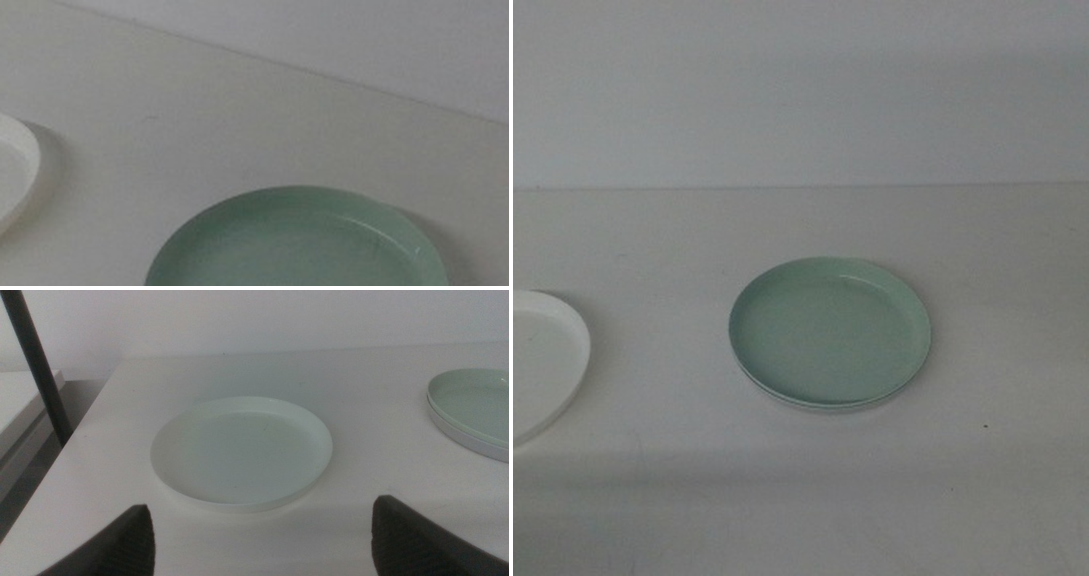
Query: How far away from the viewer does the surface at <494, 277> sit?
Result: Roughly 55.8 centimeters
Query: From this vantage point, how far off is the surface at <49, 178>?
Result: Roughly 65.5 centimeters
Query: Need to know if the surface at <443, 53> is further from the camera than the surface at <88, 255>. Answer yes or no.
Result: Yes
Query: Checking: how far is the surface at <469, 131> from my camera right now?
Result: Roughly 67.2 centimeters
